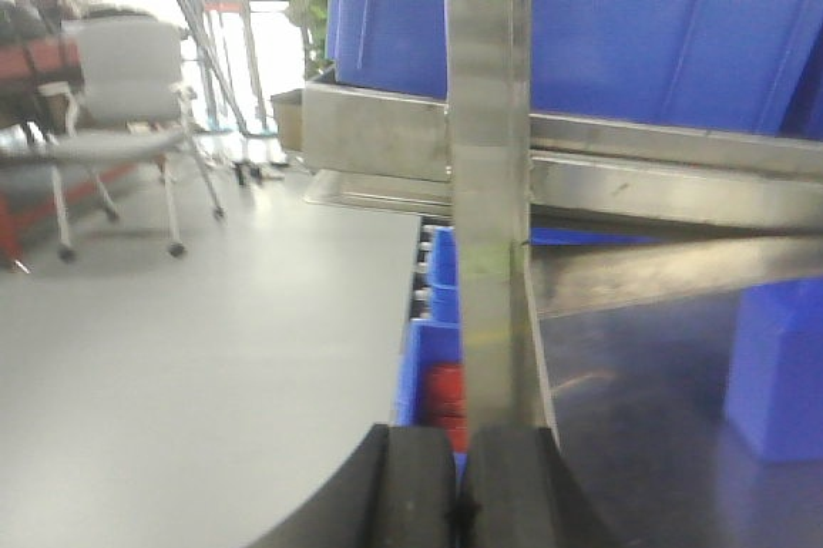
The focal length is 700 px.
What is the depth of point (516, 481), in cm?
9.4
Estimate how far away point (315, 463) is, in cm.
157.3
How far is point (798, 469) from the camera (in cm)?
32.0
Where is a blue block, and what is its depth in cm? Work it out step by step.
Location: (808, 355)
Edges: (792, 460), (819, 279)
Size in pixels = sqrt((819 - 792)^2 + (460 - 279)^2) = 183 px
Physical size ≈ 8.3 cm
Depth = focal length * physical size / size in pixels = 700 * 8.3 / 183 = 31.7 cm
